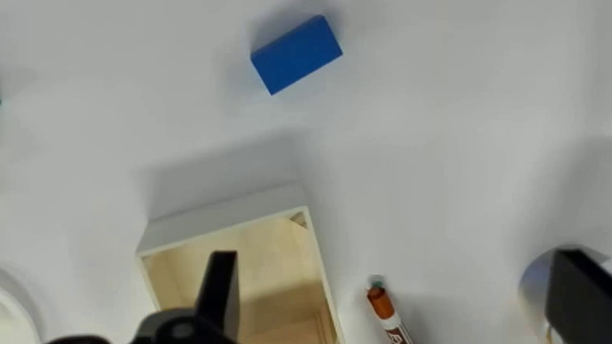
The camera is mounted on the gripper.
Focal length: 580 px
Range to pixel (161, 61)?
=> 43.8 centimetres
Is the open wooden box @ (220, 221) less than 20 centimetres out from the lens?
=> No
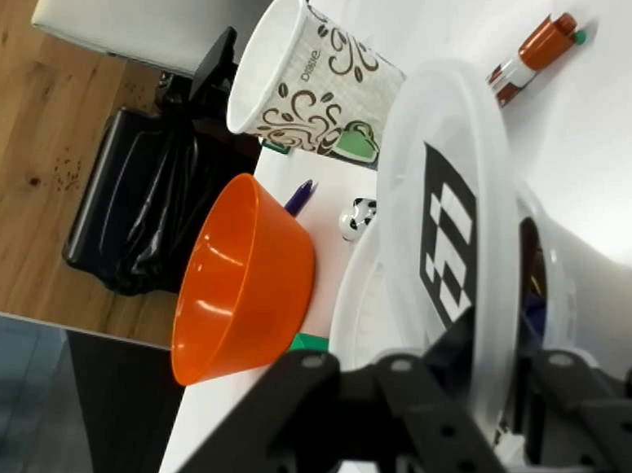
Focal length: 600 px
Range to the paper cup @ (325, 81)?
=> 33.4 centimetres
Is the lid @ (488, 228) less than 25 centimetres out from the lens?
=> Yes
